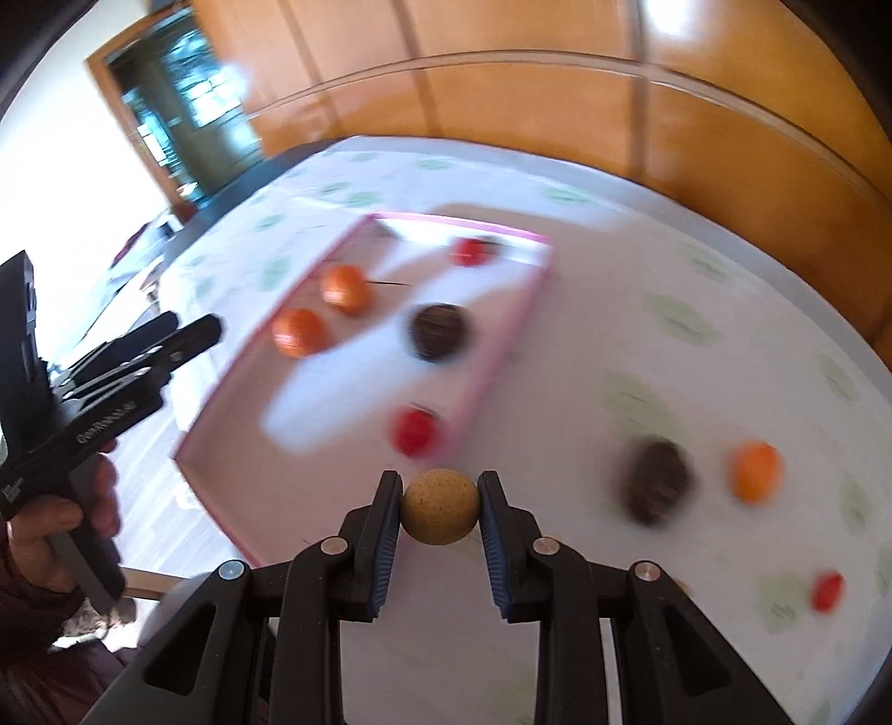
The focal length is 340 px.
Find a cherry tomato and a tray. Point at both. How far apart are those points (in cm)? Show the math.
Cherry tomato: at (416, 431), depth: about 18.6 cm
Tray: at (289, 446), depth: about 22.2 cm
Difference across the image: about 9.4 cm
Depth difference = 22.2 - 18.6 = 3.6 cm
Distance = sqrt(difference across the image^2 + depth difference^2) = sqrt(9.4^2 + 3.6^2) = 10.1 cm
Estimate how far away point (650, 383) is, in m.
0.198
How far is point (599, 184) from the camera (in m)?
0.318
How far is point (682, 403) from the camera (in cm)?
18.5
